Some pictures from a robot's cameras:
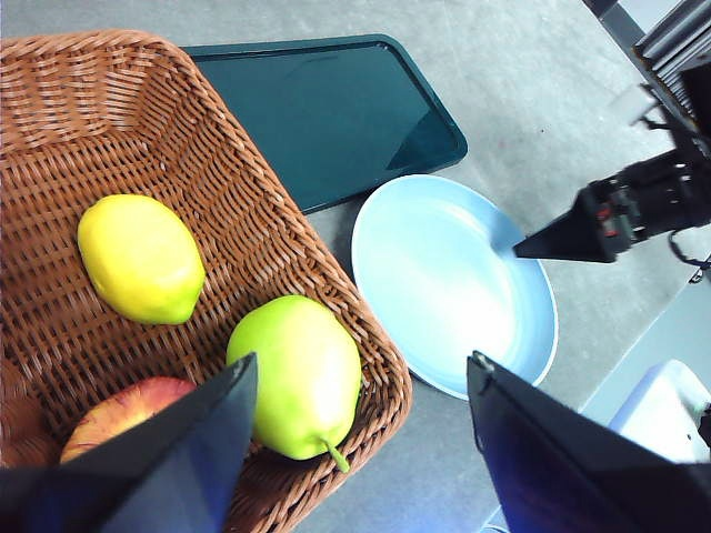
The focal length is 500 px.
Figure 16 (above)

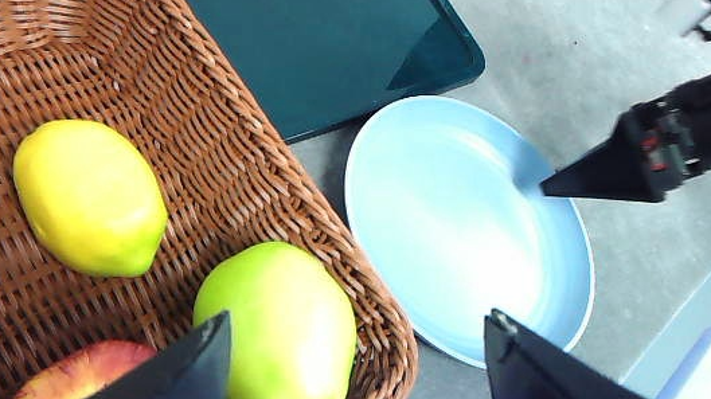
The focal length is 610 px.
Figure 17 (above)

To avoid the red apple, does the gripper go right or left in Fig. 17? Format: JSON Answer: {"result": "right"}
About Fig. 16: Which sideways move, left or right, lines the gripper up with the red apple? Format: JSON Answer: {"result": "left"}
